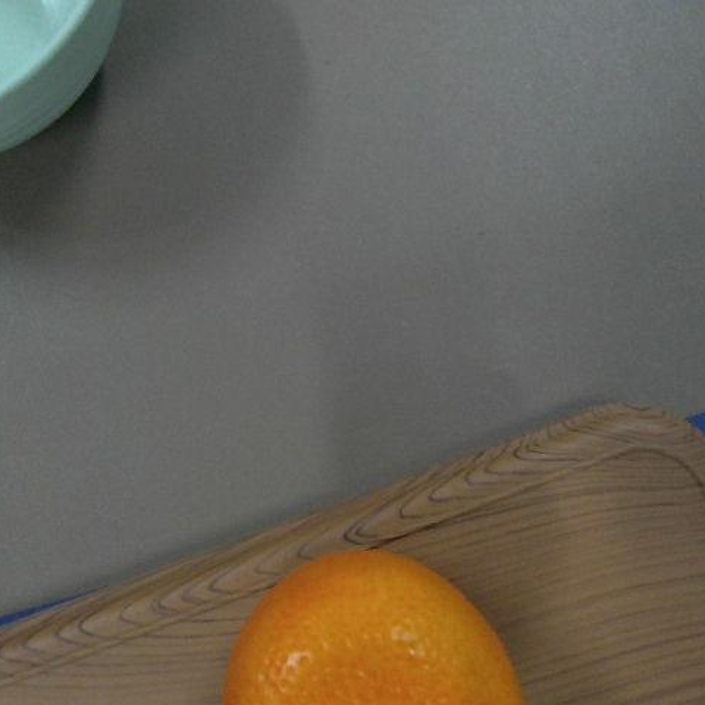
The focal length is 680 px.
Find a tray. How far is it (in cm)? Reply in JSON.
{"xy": [602, 536], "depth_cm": 19.8}
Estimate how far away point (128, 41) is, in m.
0.24
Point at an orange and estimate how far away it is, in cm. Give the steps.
Position in the image: (360, 627)
Opposite edges: (243, 627), (491, 627)
Apparent size = 491 - 243 = 248 px
Actual size ~ 5.8 cm
Depth = focal length * actual size / apparent size = 680 * 5.8 / 248 = 15.9 cm
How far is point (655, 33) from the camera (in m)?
0.24
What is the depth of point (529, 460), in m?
0.20
